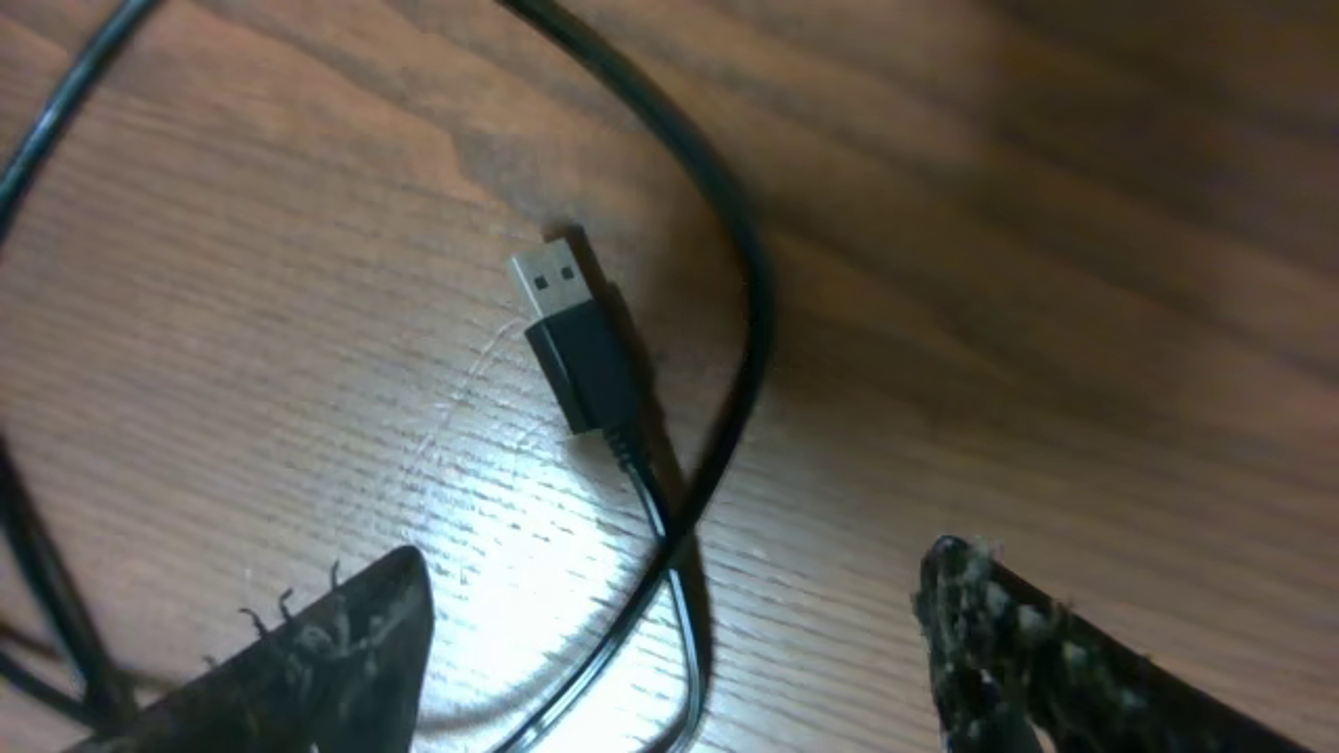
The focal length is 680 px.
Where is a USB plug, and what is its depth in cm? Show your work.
Pixel: (578, 346)
Edge pixels: (533, 249), (619, 429)
Size in the image = sqrt((619 - 533)^2 + (429 - 249)^2) = 199 px
Physical size ≈ 3.6 cm
Depth = focal length * physical size / size in the image = 680 * 3.6 / 199 = 12.3 cm
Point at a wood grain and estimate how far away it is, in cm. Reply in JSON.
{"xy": [1038, 170], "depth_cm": 11.6}
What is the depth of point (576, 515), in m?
0.133
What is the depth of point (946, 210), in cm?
11.8
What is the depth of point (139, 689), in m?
0.150
